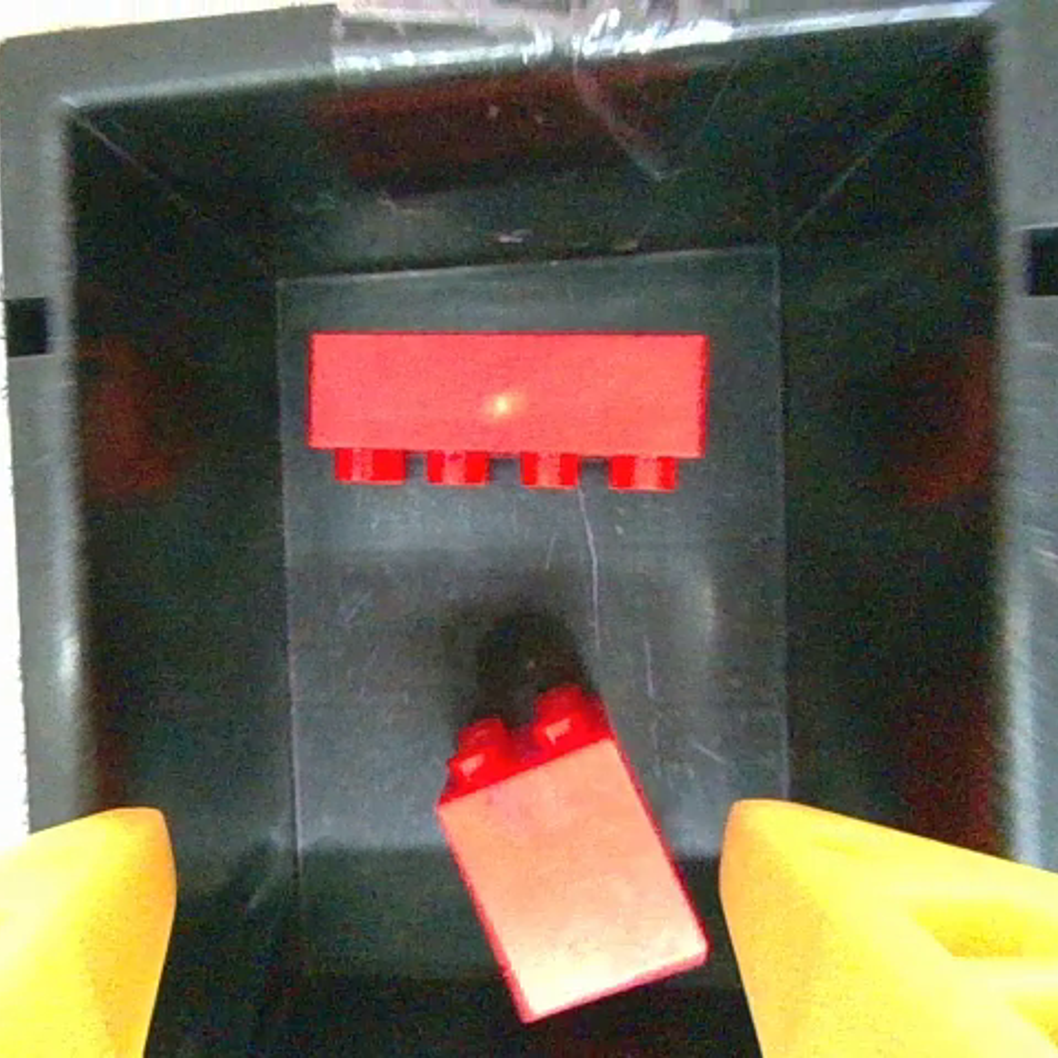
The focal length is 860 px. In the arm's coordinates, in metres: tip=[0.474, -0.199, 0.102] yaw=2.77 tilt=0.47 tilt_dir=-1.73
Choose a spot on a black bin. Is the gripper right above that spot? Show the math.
Black bin: pixel (181, 552)
Where the gripper would land: (482, 725)
Gap right in the image ≈ -0.042 m
Gap up in the image ≈ 0.032 m
Image right, in the arm's axes = (cos(yaw), sin(yaw)) = (cos(2.77), sin(2.77)) = (-0.932, 0.363)
Image up, in the arm's axes = (-sin(yaw), cos(yaw)) = (-0.363, -0.932)
Move = gap right · image right + gap up · image up = -0.042 · (-0.932, 0.363) + 0.032 · (-0.363, -0.932) = (0.028, -0.045) m
Target = tip + move = (0.474, -0.199) + (0.028, -0.045) = (0.502, -0.244) m
Distance to move = √(0.028² + (-0.045)²) = 0.053 m
Lined up (within 0.02 m)? 0.053 ≥ 0.02, so no
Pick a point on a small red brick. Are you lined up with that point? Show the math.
Small red brick: pixel (574, 871)
Where the gripper would land: (482, 725)
Gap right in the image ≈ 0.015 m
Gap up in the image ≈ -0.019 m
Image right, in the arm's axes = (cos(yaw), sin(yaw)) = (cos(2.77), sin(2.77)) = (-0.932, 0.363)
Image up, in the arm's axes = (-sin(yaw), cos(yaw)) = (-0.363, -0.932)
Move = gap right · image right + gap up · image up = 0.015 · (-0.932, 0.363) + (-0.019) · (-0.363, -0.932) = (-0.007, 0.023) m
Target = tip + move = (0.474, -0.199) + (-0.007, 0.023) = (0.467, -0.176) m
Distance to move = √((-0.007)² + 0.023²) = 0.024 m
Lined up (within 0.02 m)? 0.024 ≥ 0.02, so no
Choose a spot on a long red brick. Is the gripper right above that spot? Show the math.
Long red brick: pixel (505, 397)
Where the gripper would land: (482, 725)
Gap right in the image ≈ 0.005 m
Gap up in the image ≈ 0.056 m
Image right, in the arm's axes = (cos(yaw), sin(yaw)) = (cos(2.77), sin(2.77)) = (-0.932, 0.363)
Image up, in the arm's axes = (-sin(yaw), cos(yaw)) = (-0.363, -0.932)
Move = gap right · image right + gap up · image up = 0.005 · (-0.932, 0.363) + 0.056 · (-0.363, -0.932) = (-0.025, -0.050) m
Target = tip + move = (0.474, -0.199) + (-0.025, -0.050) = (0.449, -0.249) m
Distance to move = √((-0.025)² + (-0.050)²) = 0.056 m
Lined up (within 0.02 m)? 0.056 ≥ 0.02, so no
